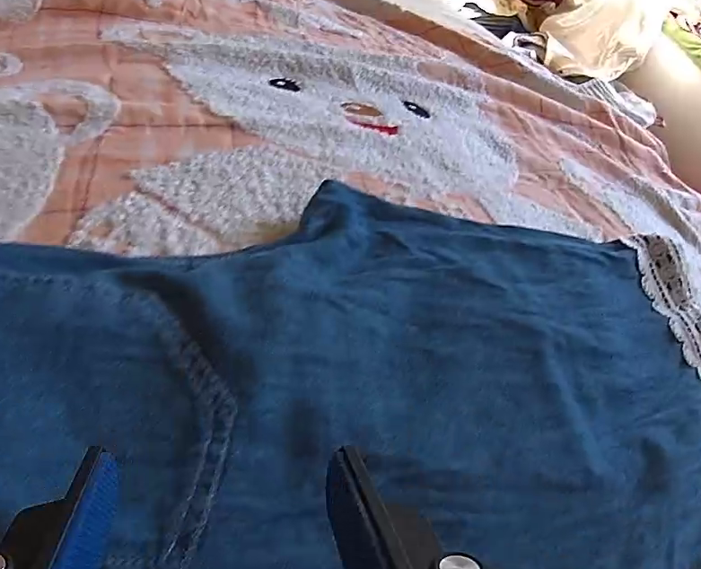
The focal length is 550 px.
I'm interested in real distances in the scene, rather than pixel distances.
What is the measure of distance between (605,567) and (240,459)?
14.9 centimetres

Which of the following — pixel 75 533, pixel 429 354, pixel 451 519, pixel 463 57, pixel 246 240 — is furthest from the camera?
pixel 463 57

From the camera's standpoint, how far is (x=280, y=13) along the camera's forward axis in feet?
1.75

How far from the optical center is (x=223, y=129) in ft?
1.04

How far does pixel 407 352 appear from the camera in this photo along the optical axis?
0.22 meters

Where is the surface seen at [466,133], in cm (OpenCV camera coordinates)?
(10.2, -12.7, 45.4)

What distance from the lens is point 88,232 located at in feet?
0.74

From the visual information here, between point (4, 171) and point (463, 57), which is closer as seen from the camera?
point (4, 171)

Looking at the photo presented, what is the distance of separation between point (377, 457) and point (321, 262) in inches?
3.56

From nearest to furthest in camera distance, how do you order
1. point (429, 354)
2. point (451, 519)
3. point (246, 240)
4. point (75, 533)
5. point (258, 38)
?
point (75, 533)
point (451, 519)
point (429, 354)
point (246, 240)
point (258, 38)

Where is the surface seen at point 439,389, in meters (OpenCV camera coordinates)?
(0.035, 0.039, 0.210)

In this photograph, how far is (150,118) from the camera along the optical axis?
30.1 cm

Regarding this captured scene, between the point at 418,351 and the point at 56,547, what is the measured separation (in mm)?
169

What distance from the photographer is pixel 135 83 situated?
329 millimetres

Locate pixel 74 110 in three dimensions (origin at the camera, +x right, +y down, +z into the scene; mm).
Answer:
(-154, -105, 282)

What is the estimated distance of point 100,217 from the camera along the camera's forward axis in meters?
0.23

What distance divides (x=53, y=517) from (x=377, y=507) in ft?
0.18

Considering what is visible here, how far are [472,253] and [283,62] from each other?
0.790ft

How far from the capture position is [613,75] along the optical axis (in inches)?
63.37

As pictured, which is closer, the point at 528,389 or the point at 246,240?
the point at 528,389

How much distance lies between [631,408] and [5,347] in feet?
0.89

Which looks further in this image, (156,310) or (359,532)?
(156,310)

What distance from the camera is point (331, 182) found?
273 mm
